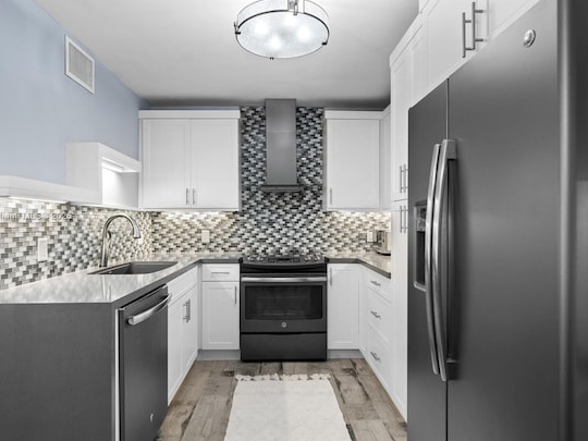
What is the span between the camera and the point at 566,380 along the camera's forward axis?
77 cm

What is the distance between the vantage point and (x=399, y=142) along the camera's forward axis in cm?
250

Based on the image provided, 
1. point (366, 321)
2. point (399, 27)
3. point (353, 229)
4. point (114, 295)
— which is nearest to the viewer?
point (114, 295)

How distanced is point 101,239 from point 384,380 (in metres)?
2.35

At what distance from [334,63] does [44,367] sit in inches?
104

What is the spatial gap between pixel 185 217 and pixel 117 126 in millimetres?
1232

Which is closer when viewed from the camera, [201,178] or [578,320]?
[578,320]

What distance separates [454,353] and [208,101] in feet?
11.5

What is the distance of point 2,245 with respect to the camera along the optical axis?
190 cm

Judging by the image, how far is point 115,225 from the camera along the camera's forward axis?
10.9 feet

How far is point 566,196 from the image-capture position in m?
0.77

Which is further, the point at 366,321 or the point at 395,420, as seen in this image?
the point at 366,321

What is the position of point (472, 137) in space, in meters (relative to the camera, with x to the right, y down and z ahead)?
(0.47, -0.22, 1.08)

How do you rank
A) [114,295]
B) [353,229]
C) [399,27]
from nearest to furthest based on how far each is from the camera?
[114,295]
[399,27]
[353,229]

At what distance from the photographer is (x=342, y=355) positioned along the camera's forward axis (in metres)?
3.73

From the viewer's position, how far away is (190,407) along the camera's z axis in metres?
2.69

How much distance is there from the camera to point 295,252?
13.9ft

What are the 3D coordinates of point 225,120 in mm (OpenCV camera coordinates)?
(-665, -978, 3891)

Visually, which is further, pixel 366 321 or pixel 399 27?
pixel 366 321

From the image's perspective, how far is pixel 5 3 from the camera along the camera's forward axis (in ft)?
6.26

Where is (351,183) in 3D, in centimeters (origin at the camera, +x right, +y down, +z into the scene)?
(56, -36, 396)

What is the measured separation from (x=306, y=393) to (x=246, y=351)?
0.85 m

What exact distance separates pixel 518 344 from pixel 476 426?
307 mm
